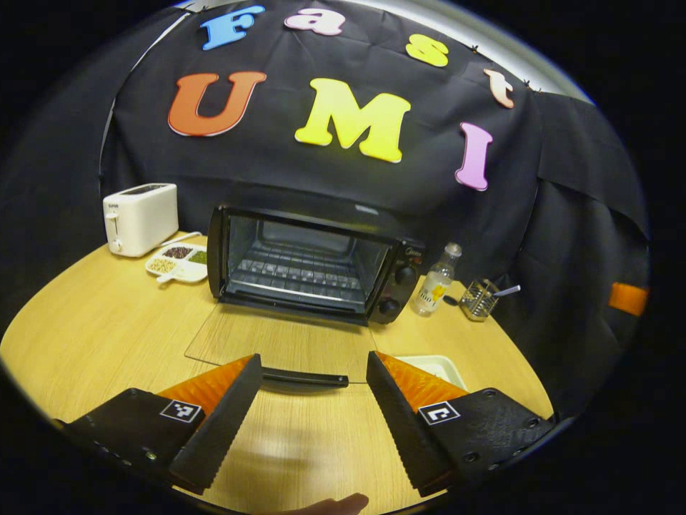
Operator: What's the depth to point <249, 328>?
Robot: It's roughly 32.9 cm from the lens.
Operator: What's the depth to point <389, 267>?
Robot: It's roughly 34.9 cm from the lens.
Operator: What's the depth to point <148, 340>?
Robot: It's roughly 22.2 cm from the lens.
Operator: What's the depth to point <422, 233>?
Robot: It's roughly 74.9 cm from the lens.
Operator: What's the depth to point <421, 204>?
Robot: It's roughly 70.8 cm from the lens.
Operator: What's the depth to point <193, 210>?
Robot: It's roughly 59.5 cm from the lens.
